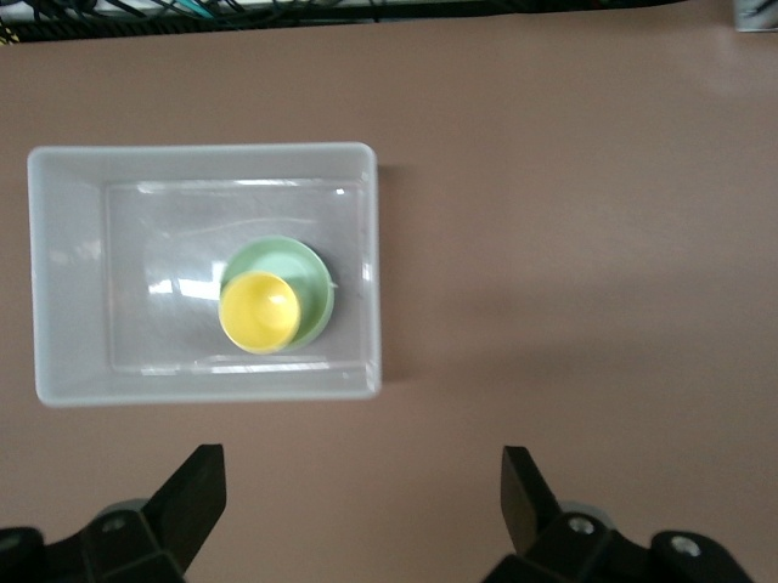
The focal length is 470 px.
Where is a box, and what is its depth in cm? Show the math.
Pixel: (74, 269)
Opposite edges: (201, 146), (208, 401)
Span in the image = √((208 - 201)² + (401 - 146)²) = 255 px
True span ≈ 24.2 cm
Distance = focal length · true span / span in the image = 470 · 24.2 / 255 = 44.6 cm
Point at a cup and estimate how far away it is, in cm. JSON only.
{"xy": [258, 311], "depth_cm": 46.8}
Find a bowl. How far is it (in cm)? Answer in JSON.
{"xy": [314, 273], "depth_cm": 51.1}
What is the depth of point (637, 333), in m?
0.557
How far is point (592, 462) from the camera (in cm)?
55.6
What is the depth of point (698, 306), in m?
0.559
